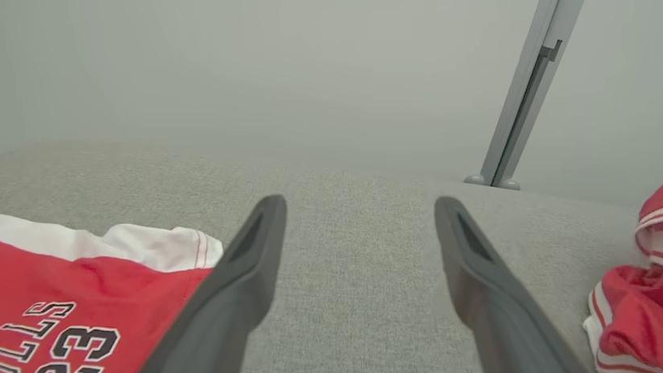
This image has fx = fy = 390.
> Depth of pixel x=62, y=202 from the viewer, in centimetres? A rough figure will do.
Roughly 33 cm.
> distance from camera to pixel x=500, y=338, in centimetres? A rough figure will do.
That's 7 cm.
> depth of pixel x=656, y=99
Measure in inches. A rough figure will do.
24 in from the camera.
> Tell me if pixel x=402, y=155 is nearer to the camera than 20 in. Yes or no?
no
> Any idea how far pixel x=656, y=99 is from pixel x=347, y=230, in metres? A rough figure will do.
approx 0.66 m
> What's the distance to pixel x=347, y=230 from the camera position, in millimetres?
I'd say 322 mm.
